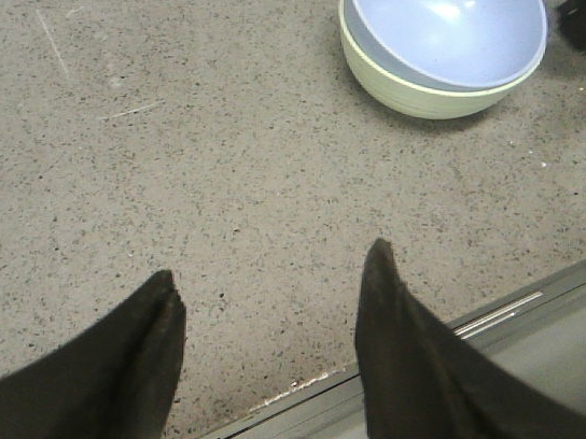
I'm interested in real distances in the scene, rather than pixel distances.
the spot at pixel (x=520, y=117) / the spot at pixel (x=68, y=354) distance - 371 mm
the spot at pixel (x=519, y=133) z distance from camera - 372 mm
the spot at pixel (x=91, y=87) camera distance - 364 mm
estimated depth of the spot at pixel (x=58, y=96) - 359 mm
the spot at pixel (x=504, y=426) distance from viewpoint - 64 mm
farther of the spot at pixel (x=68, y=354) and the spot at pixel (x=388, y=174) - the spot at pixel (x=388, y=174)
